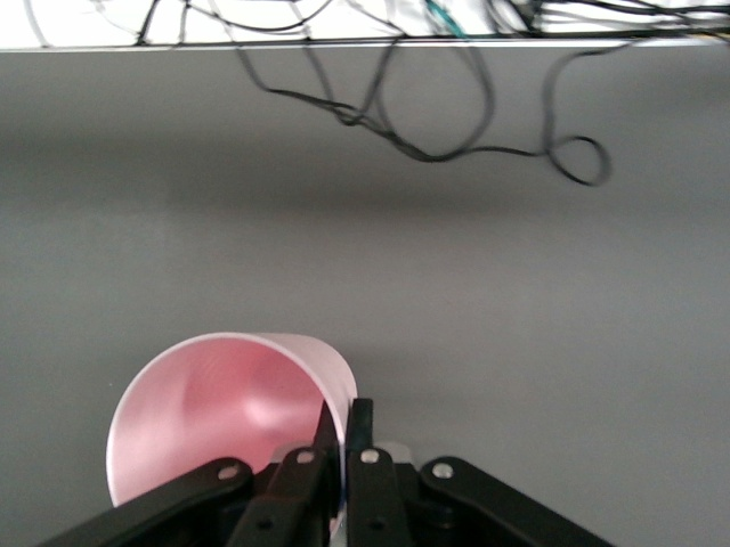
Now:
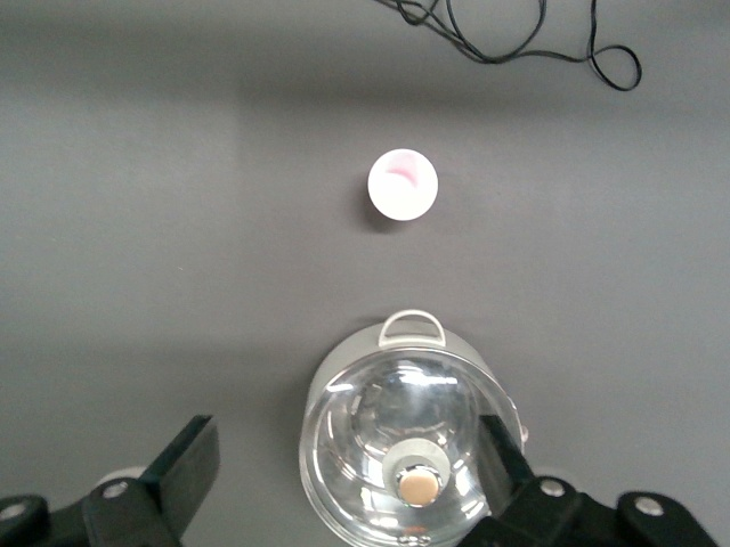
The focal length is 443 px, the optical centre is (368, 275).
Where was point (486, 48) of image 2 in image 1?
[429, 146]
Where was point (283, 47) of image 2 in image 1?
[214, 154]
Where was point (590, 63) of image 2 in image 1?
[548, 157]
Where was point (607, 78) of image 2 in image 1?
[569, 172]
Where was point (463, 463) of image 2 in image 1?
out of view
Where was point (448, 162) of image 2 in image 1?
[391, 270]
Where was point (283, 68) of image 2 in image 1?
[214, 176]
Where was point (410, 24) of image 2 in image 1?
[345, 125]
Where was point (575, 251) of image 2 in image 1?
[541, 367]
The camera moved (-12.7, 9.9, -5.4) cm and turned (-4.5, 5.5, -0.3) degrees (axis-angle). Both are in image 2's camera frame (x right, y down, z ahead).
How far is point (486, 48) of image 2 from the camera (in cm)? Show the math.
Same point in image 1: (429, 146)
Lens distortion: small
With the camera's turn undone = (429, 146) rotated by (4.5, -5.5, 0.3) degrees = (388, 109)
Shift in x = 388 − 486 = -98 px
Pixels from centre = 388 − 368 = 20 px
Depth = (focal length × move right − pixels from centre × move ahead) ÷ shift = (443 × (-12.7) − 20 × (-5.4)) ÷ (-98) = (-5626.1 − (-108)) ÷ (-98) = -5518.1 ÷ (-98) = 56.3 cm
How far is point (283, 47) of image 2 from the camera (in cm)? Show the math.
Same point in image 1: (214, 154)
Lens distortion: small
With the camera's turn undone = (214, 154) rotated by (4.5, -5.5, 0.3) degrees = (161, 109)
Shift in x = 161 − 283 = -122 px
Pixels from centre = 161 − 368 = -207 px
Depth = (focal length × move right − pixels from centre × move ahead) ÷ shift = (443 × (-12.7) − (-207) × (-5.4)) ÷ (-122) = (-5626.1 − 1117.8) ÷ (-122) = -6743.9 ÷ (-122) = 55.3 cm
